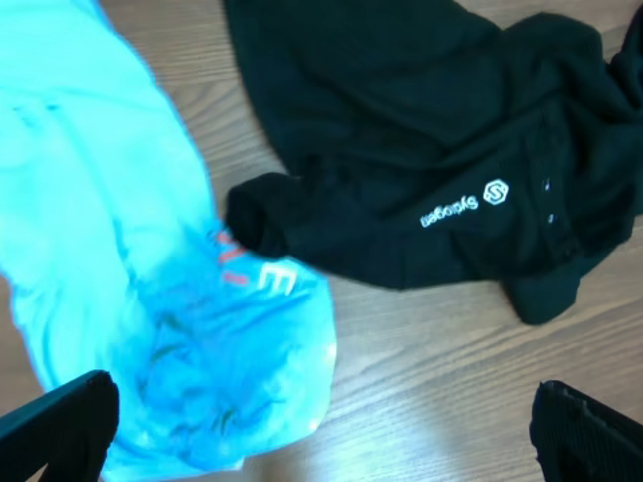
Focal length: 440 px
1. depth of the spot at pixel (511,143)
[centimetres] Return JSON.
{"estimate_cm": 41.5}
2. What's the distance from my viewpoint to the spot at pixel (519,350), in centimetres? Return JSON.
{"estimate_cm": 44.4}
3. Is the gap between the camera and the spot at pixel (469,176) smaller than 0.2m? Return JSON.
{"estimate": false}
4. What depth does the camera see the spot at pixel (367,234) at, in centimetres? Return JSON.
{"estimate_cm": 40.5}
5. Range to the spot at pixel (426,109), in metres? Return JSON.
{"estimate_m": 0.404}
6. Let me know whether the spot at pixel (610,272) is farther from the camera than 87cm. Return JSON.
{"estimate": false}
